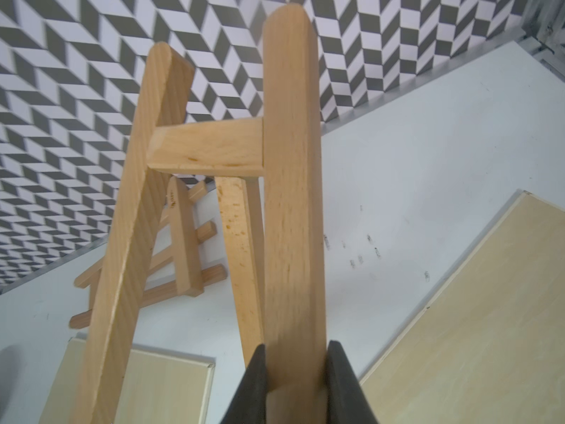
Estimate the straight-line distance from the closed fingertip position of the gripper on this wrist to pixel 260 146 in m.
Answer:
0.079

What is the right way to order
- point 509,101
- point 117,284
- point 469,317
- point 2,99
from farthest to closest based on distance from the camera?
point 509,101 > point 2,99 > point 469,317 > point 117,284

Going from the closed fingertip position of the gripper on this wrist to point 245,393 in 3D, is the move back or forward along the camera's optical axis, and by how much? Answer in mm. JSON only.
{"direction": "back", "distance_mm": 27}

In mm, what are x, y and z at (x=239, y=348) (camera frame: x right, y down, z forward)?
(-51, 149, 273)

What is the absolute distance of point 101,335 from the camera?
117mm

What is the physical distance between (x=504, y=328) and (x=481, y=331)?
0.67 inches

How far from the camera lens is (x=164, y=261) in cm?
36.0

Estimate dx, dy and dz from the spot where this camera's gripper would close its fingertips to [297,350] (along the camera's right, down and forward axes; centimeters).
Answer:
(0.4, -1.1, -1.6)

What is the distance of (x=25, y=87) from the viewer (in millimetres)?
255

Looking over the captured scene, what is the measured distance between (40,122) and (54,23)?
12.5 centimetres

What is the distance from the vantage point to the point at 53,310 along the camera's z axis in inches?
16.71

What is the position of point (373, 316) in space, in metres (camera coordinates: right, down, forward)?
(0.093, 0.100, 0.246)

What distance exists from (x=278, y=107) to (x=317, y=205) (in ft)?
0.127

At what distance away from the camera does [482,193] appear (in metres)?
0.266

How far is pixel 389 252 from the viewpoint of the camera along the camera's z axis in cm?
26.9

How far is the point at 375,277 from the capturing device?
263 mm

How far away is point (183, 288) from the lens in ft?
0.986

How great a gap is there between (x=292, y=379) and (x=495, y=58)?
1.511 ft

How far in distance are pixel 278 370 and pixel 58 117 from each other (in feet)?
1.258

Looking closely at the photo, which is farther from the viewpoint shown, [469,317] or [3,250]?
[3,250]

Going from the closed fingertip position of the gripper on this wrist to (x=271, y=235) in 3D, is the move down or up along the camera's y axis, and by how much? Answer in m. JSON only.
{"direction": "up", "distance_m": 0.045}

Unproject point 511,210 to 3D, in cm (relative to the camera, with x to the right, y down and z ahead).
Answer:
(22.8, -0.1, 24.7)

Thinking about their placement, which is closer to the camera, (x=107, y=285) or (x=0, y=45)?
(x=107, y=285)

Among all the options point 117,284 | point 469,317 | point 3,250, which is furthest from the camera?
point 3,250

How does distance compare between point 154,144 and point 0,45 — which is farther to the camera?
point 0,45

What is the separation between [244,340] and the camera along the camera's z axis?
151mm
